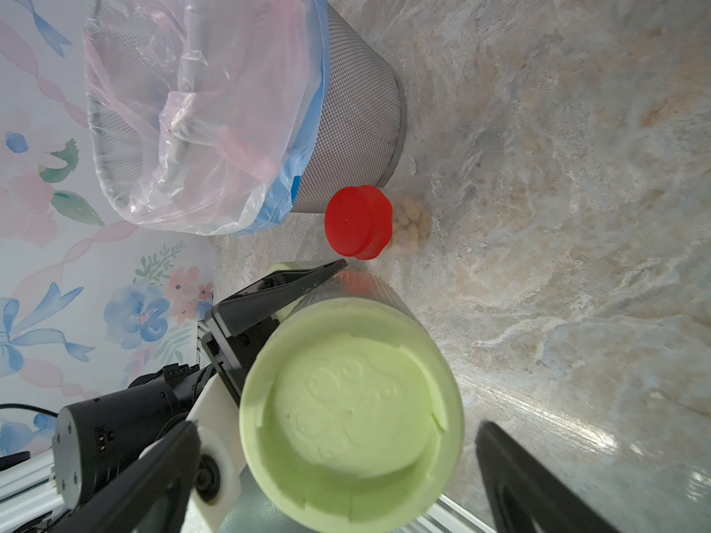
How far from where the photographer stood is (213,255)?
0.79 m

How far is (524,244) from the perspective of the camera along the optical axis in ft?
1.06

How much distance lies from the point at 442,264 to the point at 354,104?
200 mm

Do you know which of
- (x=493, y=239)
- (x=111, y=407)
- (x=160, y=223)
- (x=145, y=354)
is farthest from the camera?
(x=145, y=354)

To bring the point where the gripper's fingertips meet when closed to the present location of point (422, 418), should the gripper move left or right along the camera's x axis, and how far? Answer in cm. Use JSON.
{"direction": "right", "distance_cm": 2.7}

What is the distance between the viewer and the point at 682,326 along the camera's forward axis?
25.7 centimetres

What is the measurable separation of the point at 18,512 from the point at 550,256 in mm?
553

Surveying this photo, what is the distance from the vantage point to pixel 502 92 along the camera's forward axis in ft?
1.07

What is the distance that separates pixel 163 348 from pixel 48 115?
19.73 inches

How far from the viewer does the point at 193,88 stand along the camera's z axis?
0.17 metres

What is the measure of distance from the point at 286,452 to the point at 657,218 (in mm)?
332

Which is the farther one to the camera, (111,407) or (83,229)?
(83,229)

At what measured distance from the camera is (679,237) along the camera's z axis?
0.26 metres

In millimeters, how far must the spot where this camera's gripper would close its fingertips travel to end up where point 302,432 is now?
19

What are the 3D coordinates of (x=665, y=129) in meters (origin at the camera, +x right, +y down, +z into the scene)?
(0.252, -0.104, 0.256)

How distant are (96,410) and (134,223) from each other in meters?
0.13

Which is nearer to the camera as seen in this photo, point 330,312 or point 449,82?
point 330,312

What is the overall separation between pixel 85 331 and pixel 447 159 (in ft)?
2.47

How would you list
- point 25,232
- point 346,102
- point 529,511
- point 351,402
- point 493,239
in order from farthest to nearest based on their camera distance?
point 25,232 > point 493,239 > point 346,102 > point 351,402 > point 529,511

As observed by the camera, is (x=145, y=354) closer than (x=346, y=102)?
No

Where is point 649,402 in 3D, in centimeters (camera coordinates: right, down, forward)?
(25.4, 11.0, 27.2)

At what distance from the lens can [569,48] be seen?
0.952 ft

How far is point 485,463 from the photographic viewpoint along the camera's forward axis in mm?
92

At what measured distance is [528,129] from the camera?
0.31 m

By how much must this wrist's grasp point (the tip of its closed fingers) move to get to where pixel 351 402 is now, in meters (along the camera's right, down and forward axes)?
(0.002, -0.007, 0.009)

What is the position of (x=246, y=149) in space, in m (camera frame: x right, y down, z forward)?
(-0.080, -0.079, 0.214)

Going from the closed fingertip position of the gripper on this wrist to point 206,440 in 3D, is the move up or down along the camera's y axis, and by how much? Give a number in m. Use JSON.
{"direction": "down", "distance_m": 0.025}
